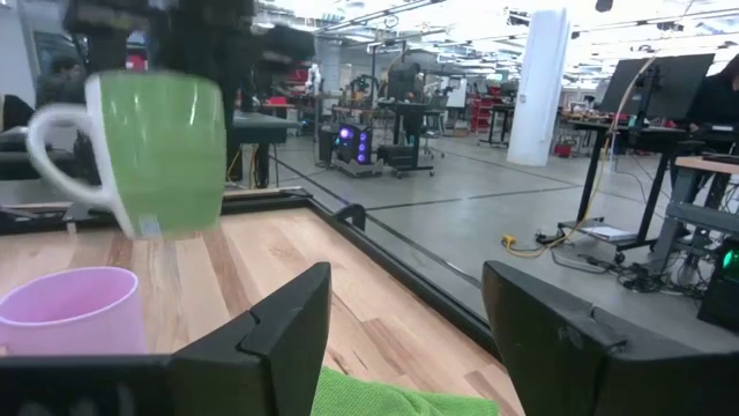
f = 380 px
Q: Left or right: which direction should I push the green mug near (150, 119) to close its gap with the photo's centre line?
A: right
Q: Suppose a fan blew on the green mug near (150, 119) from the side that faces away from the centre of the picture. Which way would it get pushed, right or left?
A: right
